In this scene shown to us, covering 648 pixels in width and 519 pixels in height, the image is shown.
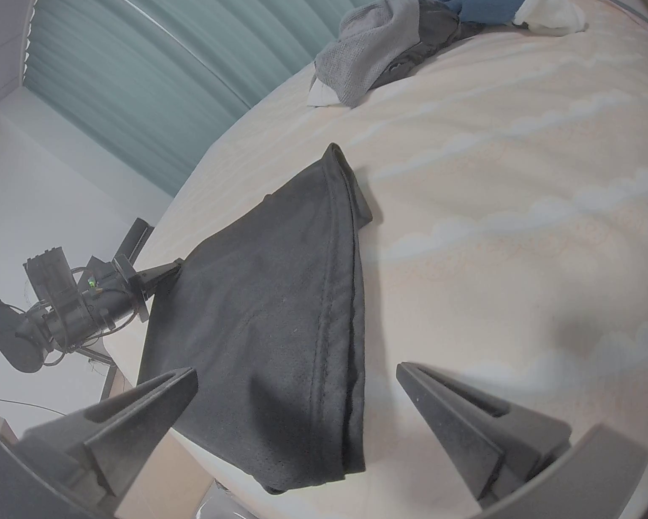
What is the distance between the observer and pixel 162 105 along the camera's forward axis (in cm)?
129.6

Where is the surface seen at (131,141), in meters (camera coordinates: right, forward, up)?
(-1.911, 1.527, 1.230)

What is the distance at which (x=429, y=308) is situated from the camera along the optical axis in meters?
0.10

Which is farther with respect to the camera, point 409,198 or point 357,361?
point 409,198

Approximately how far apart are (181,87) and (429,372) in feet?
6.92

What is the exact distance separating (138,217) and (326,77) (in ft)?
8.72

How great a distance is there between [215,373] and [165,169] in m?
2.61

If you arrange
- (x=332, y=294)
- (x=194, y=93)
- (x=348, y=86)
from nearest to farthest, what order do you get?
(x=332, y=294) → (x=348, y=86) → (x=194, y=93)

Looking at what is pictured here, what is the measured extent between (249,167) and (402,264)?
0.37 meters

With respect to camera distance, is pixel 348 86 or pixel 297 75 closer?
pixel 348 86

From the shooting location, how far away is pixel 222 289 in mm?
185

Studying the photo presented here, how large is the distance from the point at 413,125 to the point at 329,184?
0.10 metres

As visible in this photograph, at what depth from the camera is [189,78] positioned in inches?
45.28

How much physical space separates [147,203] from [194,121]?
119.3cm

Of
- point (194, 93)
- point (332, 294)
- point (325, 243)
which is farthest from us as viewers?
point (194, 93)

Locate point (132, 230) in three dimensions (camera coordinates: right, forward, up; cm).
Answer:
(-208.8, 184.4, 32.8)

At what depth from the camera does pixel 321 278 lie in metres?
0.13

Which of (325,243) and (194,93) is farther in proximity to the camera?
(194,93)

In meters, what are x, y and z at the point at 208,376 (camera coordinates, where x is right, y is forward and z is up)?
(-0.084, 0.137, -0.089)

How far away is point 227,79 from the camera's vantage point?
120.2cm

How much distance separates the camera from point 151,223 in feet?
6.62

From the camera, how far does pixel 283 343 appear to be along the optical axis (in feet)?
0.40

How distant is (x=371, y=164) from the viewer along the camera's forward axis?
186 millimetres
